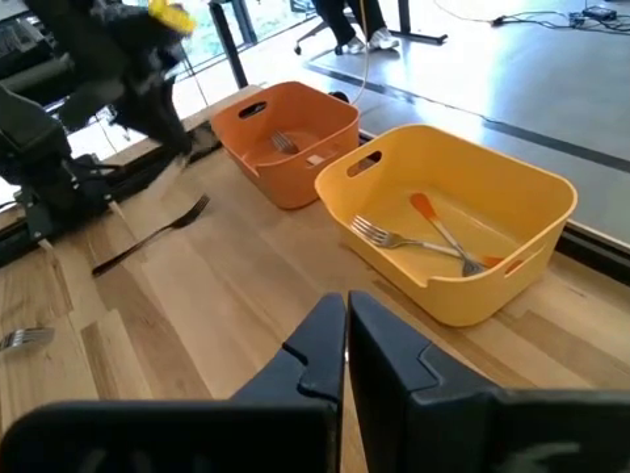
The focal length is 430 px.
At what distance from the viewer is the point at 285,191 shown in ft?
1.653

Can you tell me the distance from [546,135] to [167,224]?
1897 mm

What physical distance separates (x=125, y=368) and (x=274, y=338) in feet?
0.495

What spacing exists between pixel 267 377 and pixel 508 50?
306.5 centimetres

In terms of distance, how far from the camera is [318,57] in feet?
10.813

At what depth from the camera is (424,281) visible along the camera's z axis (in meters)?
0.398

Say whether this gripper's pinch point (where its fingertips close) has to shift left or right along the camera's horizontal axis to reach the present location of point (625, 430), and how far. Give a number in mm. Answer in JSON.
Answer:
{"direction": "right", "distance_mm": 18}

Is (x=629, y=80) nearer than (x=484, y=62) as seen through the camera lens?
Yes

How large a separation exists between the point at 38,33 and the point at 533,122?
199.5cm

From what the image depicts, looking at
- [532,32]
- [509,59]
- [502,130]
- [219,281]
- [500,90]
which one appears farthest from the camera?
[532,32]

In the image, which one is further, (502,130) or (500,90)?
(500,90)

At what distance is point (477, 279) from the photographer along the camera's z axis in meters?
0.306

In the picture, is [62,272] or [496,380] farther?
[62,272]

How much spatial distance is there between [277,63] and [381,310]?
3.587 meters

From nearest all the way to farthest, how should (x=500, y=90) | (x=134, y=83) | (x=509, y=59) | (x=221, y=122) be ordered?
(x=134, y=83), (x=221, y=122), (x=500, y=90), (x=509, y=59)

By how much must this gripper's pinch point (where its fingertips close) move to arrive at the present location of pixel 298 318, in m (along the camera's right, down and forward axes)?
(-0.023, 0.059, 0.294)

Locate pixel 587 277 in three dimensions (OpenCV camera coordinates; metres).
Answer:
(0.231, 0.035, 0.364)

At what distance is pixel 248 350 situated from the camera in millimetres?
388

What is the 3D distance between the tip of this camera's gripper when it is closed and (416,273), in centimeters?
31.2

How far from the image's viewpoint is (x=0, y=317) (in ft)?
1.655

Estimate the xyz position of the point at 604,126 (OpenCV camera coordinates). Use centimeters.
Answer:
(127.6, -48.4, 189.4)

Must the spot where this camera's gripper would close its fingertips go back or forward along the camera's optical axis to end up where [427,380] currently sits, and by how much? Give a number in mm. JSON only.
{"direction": "back", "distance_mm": 47}

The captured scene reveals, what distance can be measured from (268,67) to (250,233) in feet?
10.305

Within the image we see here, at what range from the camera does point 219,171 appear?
642 mm

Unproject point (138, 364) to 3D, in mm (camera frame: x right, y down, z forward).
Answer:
(-171, 124, 405)

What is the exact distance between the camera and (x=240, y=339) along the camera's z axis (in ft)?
1.310

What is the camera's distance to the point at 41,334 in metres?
0.461
